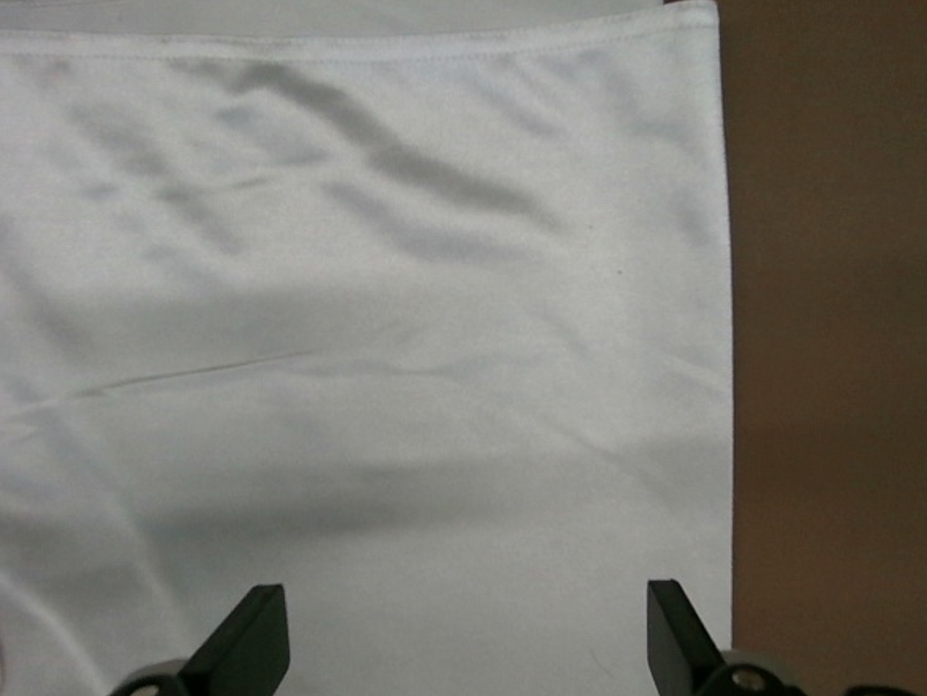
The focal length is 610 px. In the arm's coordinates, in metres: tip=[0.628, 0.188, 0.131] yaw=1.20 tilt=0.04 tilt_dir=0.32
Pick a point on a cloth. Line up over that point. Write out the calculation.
Cloth: at (367, 310)
Where the gripper would land: (478, 453)
Offset right in the picture ≈ -0.049 m
Offset up in the picture ≈ 0.069 m
Picture right, in the arm's axes = (cos(yaw), sin(yaw)) = (cos(1.20), sin(1.20)) = (0.362, 0.932)
Picture up, in the arm's axes = (-sin(yaw), cos(yaw)) = (-0.932, 0.362)
Move = offset right × picture right + offset up × picture up = -0.049 × (0.362, 0.932) + 0.069 × (-0.932, 0.362) = (-0.082, -0.021) m
Goal = tip + move = (0.628, 0.188) + (-0.082, -0.021) = (0.546, 0.167) m
Length of the move = √((-0.082)² + (-0.021)²) = 0.085 m
Lined up before moving (within 0.02 m)? 0.085 ≥ 0.02, so no
